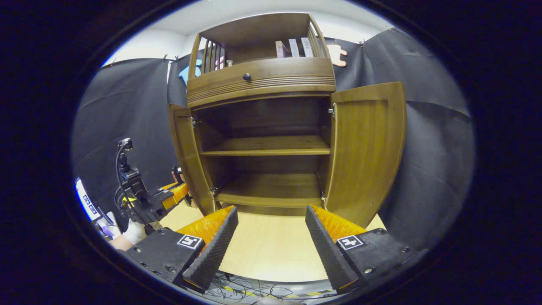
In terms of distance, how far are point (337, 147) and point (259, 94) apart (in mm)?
326

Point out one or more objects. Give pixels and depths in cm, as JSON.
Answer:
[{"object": "light wooden floor", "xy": [266, 250], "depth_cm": 41.7}, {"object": "brown wooden shoe cabinet", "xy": [262, 81], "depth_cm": 38.8}, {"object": "inner shelf", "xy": [266, 146], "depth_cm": 54.7}]

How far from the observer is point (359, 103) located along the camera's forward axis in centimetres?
23.8

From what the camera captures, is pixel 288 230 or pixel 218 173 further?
pixel 218 173

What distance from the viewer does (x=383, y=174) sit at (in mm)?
185

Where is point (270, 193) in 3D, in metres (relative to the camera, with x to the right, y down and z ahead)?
(-0.008, 0.223, 0.683)

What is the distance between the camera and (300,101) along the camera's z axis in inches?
28.42

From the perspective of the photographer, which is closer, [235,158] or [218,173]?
[218,173]

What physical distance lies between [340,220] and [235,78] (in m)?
0.517

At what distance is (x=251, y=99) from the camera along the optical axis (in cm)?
42.2

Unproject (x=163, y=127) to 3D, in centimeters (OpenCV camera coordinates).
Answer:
(-87.6, -25.8, 81.0)

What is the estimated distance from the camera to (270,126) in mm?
812

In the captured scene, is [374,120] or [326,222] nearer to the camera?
[326,222]

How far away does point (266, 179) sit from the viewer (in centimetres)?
82.6

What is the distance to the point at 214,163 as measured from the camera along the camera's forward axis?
667 mm

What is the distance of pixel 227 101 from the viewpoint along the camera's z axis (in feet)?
1.419

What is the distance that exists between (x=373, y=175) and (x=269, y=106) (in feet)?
2.292

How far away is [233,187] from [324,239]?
0.736 m
